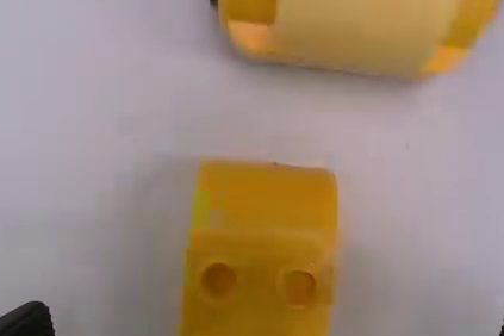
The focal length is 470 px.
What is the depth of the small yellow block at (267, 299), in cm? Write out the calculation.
Actual size ≈ 3.0 cm
Edge pixels: (183, 293), (329, 304)
Size in pixels = √((329 − 183)² + (304 − 293)²) = 146 px
Distance from the camera = focal length × actual size / size in pixels = 470 × 3.0 / 146 = 9.7 cm
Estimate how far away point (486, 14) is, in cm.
9.2
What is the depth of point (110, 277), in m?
0.115
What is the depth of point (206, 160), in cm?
11.5
